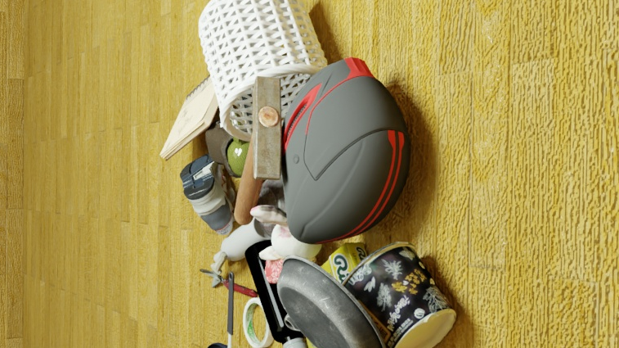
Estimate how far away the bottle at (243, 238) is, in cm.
141.3
